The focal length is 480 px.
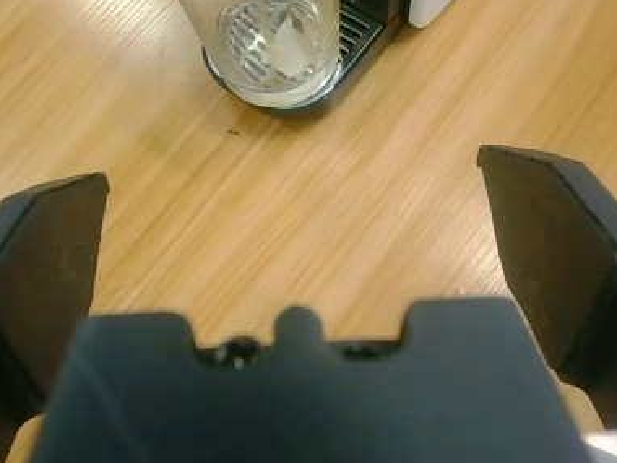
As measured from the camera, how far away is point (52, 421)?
0.158 feet

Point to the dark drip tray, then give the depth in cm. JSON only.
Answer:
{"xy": [356, 34], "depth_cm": 25.1}

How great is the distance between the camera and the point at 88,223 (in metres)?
0.107

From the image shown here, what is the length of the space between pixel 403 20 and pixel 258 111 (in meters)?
0.095

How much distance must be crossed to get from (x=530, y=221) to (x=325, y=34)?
0.146 m

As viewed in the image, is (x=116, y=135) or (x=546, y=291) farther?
(x=116, y=135)

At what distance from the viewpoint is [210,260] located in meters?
0.251

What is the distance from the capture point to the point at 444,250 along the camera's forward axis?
24.1 centimetres

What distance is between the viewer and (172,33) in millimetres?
294

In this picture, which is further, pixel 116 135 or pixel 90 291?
pixel 116 135

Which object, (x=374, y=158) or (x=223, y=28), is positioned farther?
(x=374, y=158)

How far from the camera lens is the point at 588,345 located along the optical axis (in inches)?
3.26

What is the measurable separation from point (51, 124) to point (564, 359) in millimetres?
294

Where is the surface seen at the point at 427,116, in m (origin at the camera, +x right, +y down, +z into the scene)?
(0.065, -0.063, 0.262)

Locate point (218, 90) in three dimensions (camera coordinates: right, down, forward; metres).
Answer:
(-0.053, -0.083, 0.279)

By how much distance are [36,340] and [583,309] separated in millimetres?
93

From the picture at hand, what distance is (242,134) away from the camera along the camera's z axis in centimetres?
27.0

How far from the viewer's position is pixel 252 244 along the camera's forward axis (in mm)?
251
